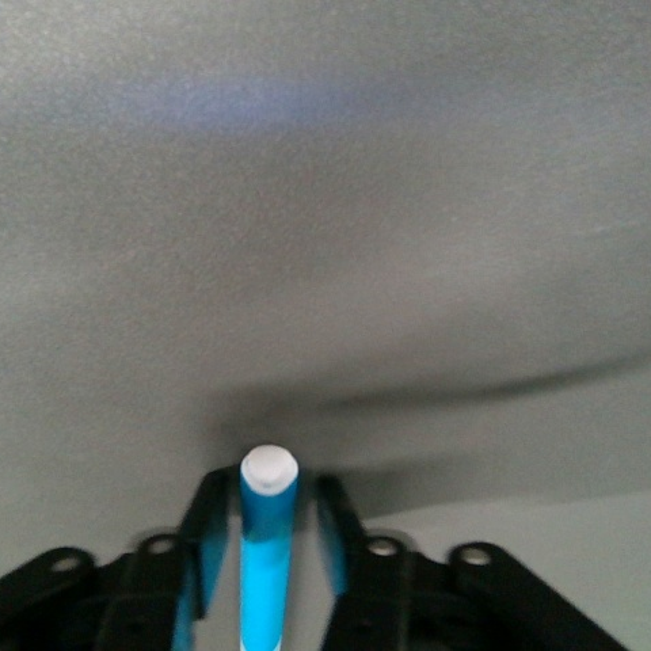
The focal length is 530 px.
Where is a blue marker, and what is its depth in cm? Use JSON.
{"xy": [269, 468], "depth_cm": 13.9}
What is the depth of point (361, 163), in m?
0.10
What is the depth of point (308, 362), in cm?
12.6
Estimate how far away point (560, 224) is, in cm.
10.4
